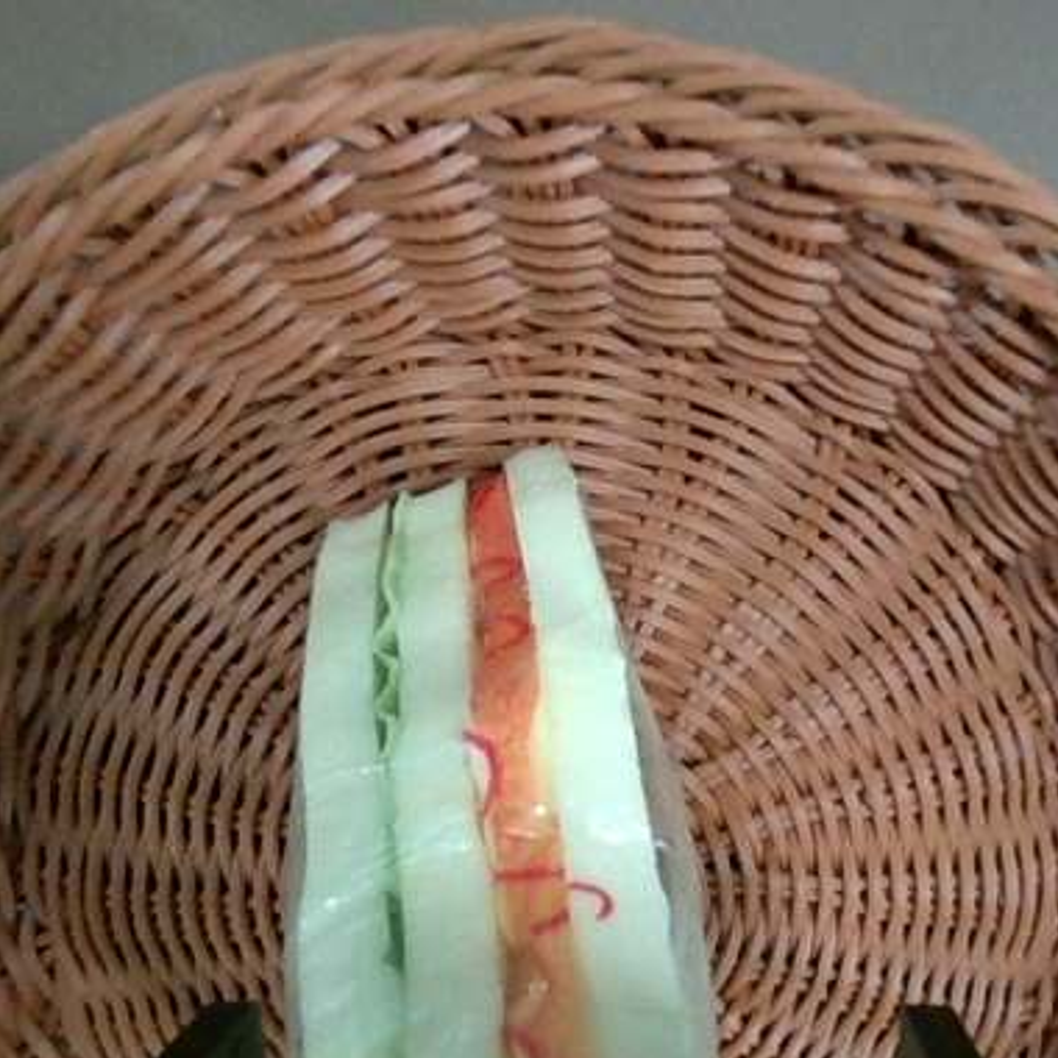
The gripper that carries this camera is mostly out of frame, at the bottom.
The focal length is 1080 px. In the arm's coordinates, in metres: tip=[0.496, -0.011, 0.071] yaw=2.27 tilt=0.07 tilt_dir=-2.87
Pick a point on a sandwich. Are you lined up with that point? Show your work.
Sandwich: pixel (502, 839)
Going straight down, the gripper lands at: (590, 1028)
Offset right in the image ~ -0.011 m
Offset up in the image ~ 0.032 m
Image right, in the arm's axes = (cos(yaw), sin(yaw)) = (cos(2.27), sin(2.27)) = (-0.644, 0.765)
Image up, in the arm's axes = (-sin(yaw), cos(yaw)) = (-0.765, -0.644)
Move = offset right * image right + offset up * image up = -0.011 * (-0.644, 0.765) + 0.032 * (-0.765, -0.644) = (-0.017, -0.029) m
Target = tip + move = (0.496, -0.011) + (-0.017, -0.029) = (0.479, -0.040) m
Length of the move = sqrt((-0.017)**2 + (-0.029)**2) = 0.034 m
Lined up (within 0.02 m)? 0.034 >= 0.02, so no
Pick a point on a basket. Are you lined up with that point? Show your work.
Basket: pixel (1025, 558)
Going straight down, the gripper lands at: (590, 1028)
Offset right in the image ~ 0.084 m
Offset up in the image ~ 0.070 m
Image right, in the arm's axes = (cos(yaw), sin(yaw)) = (cos(2.27), sin(2.27)) = (-0.644, 0.765)
Image up, in the arm's axes = (-sin(yaw), cos(yaw)) = (-0.765, -0.644)
Move = offset right * image right + offset up * image up = 0.084 * (-0.644, 0.765) + 0.070 * (-0.765, -0.644) = (-0.108, 0.019) m
Target = tip + move = (0.496, -0.011) + (-0.108, 0.019) = (0.388, 0.008) m
Length of the move = sqrt((-0.108)**2 + 0.019**2) = 0.110 m
Lined up (within 0.02 m)? 0.110 >= 0.02, so no
